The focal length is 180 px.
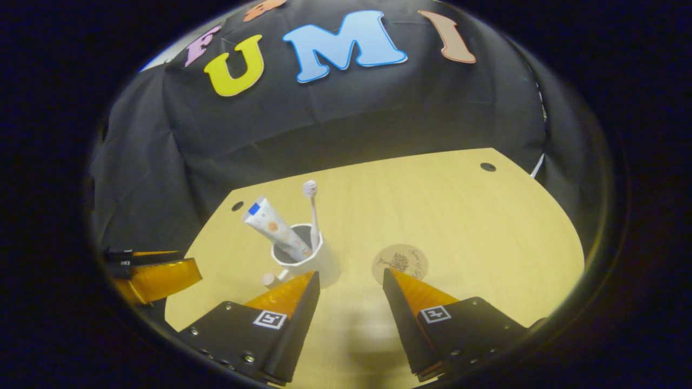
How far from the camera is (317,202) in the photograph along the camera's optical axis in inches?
18.28

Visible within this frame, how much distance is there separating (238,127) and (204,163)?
273 millimetres

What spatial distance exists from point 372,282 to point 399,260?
63mm

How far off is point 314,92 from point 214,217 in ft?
2.061

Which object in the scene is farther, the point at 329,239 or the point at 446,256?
the point at 329,239

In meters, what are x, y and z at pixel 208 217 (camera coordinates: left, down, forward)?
(0.765, 0.118, 0.734)

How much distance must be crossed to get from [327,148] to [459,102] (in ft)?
1.660

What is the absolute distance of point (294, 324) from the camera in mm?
66

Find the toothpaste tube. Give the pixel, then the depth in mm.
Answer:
[275,228], 174 mm

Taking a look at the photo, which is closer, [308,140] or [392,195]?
[392,195]

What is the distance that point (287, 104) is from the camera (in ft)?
1.587

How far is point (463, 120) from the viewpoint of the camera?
1.445 feet

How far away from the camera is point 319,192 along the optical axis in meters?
0.507

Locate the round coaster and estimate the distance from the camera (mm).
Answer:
(399, 263), 260 mm

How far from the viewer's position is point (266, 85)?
1.428 ft

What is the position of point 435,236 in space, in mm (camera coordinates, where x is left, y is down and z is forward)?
(-164, 80, 284)

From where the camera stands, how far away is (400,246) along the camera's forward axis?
288 mm

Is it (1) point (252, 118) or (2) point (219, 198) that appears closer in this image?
(1) point (252, 118)

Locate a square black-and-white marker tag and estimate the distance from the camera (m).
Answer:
[269,318], 0.063 m

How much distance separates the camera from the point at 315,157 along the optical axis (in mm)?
613
